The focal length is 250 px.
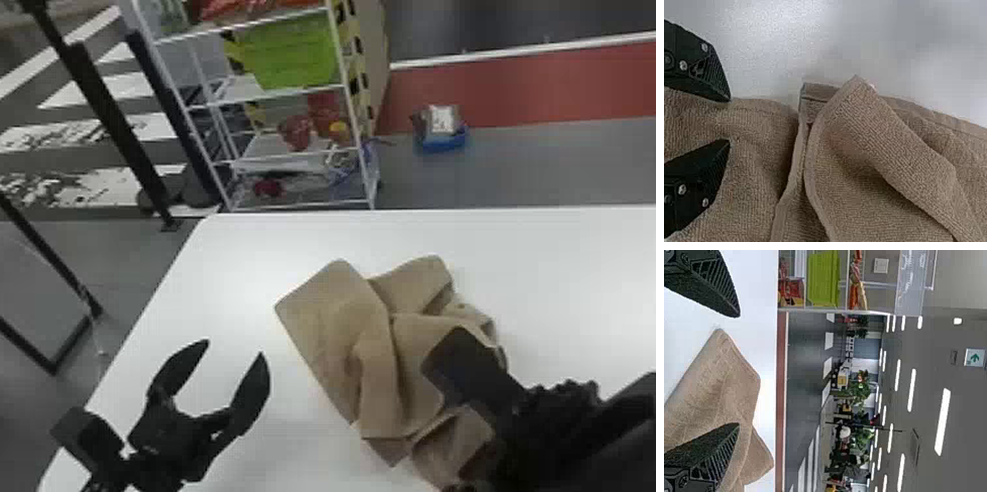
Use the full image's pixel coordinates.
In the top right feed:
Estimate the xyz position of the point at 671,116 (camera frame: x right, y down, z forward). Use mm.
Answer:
(-115, -3, 178)

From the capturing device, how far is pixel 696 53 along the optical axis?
0.501 ft

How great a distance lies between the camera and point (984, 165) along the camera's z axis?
26.2 cm

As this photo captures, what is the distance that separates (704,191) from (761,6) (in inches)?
6.34

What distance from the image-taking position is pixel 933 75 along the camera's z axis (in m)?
0.285

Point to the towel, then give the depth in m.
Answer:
(887,205), 0.202 m

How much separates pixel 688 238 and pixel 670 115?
0.089 metres

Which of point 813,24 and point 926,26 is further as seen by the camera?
point 926,26

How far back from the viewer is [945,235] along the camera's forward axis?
0.196m

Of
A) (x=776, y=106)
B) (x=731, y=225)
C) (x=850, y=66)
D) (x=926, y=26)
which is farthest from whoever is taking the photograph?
(x=926, y=26)

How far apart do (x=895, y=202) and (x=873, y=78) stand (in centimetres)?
12.0

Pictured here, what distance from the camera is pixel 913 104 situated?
0.263 m

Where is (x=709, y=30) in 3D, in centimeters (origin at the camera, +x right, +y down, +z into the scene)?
(-9.5, -7.4, 19.7)

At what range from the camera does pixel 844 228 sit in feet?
0.607

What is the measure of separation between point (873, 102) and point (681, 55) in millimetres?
137

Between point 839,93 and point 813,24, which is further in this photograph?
point 813,24

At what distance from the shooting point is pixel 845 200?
7.88 inches

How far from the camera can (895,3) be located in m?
0.276
